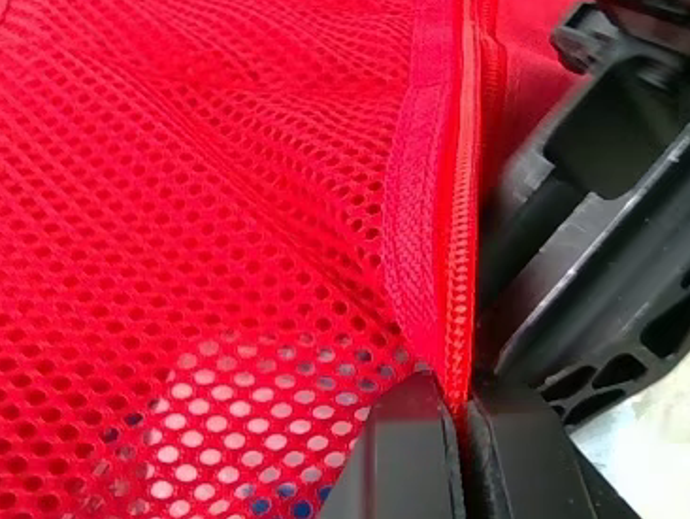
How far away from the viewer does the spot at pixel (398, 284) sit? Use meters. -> 0.107 m
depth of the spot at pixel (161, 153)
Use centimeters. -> 14.7 cm
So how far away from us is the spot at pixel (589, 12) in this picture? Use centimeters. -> 12.7 cm
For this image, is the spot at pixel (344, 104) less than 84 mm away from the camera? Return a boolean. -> false
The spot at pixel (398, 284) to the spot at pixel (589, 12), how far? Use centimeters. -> 5.9 cm
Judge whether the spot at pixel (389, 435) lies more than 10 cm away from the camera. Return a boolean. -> false
